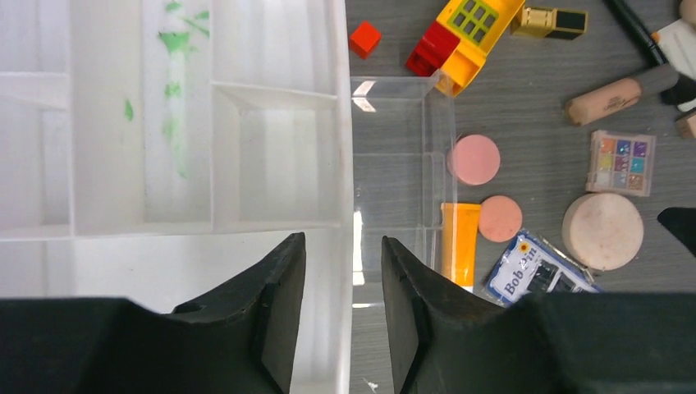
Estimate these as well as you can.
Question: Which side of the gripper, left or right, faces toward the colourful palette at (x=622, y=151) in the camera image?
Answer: Right

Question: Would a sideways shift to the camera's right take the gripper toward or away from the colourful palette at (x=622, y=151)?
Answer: Toward

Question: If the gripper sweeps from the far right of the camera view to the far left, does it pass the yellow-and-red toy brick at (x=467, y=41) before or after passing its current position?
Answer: Before

